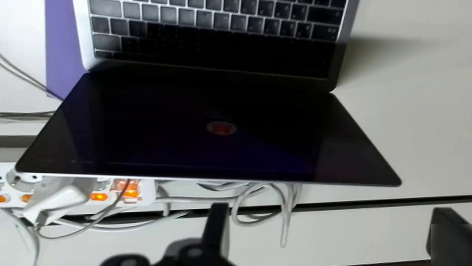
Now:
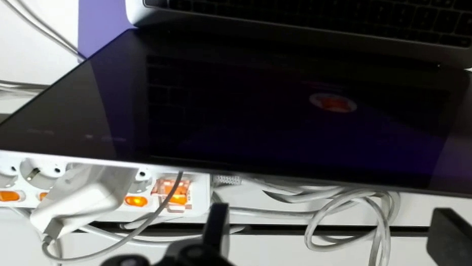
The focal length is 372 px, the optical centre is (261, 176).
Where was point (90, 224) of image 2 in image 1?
[62, 217]
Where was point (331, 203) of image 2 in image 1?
[247, 190]
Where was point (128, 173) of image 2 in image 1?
[91, 177]
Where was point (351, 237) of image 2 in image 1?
[269, 214]
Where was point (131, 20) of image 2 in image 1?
[85, 67]
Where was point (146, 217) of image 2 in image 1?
[106, 209]
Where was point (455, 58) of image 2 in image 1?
[317, 86]
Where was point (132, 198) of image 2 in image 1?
[96, 194]
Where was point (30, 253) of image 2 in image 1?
[10, 245]
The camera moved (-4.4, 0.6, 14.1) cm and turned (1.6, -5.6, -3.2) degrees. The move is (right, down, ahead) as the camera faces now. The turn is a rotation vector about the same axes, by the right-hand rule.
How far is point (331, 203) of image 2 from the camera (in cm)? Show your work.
Match in image 1: (247, 190)
Lens distortion: small
Without the rotation = (247, 190) rotated by (-1.6, 5.6, 3.2) degrees = (282, 201)
Disparity in x = 282 - 331 = -49 px
Pixels from centre = 282 - 261 = 21 px
Depth = (focal length * move right - pixels from centre * move ahead) / disparity = (372 * (-4.4) - 21 * 14.1) / (-49) = (-1636.8 - 296.1) / (-49) = -1932.9 / (-49) = 39.4 cm
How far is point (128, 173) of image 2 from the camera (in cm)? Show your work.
Match in image 1: (91, 177)
Lens distortion: small
Without the rotation = (91, 177) rotated by (-1.6, 5.6, 3.2) degrees = (133, 179)
Disparity in y = 179 - 173 = 6 px, too small to triangulate
Estimated depth ≈ 31.3 cm
